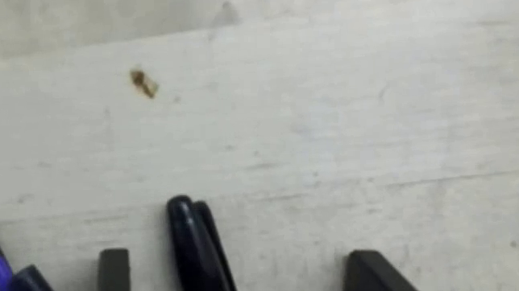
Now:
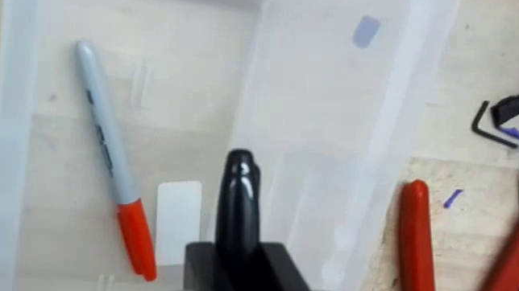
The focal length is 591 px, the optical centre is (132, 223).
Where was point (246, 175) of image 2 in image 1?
moved
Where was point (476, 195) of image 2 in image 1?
out of view
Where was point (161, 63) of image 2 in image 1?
out of view
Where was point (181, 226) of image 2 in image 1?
out of view
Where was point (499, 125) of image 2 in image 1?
out of view
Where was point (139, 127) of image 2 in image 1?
out of view
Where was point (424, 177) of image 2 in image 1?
out of view
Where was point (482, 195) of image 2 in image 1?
out of view
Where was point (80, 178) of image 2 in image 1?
out of view
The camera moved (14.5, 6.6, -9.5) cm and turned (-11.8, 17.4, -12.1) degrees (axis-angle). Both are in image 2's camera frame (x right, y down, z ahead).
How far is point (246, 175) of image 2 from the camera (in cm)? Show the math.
Match in image 1: it moved, so can't triangulate
Depth by eye ≈ 15.9 cm
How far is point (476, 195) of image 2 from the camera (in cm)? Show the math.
Match in image 1: out of view, so can't triangulate
Depth by eye ≈ 37.4 cm
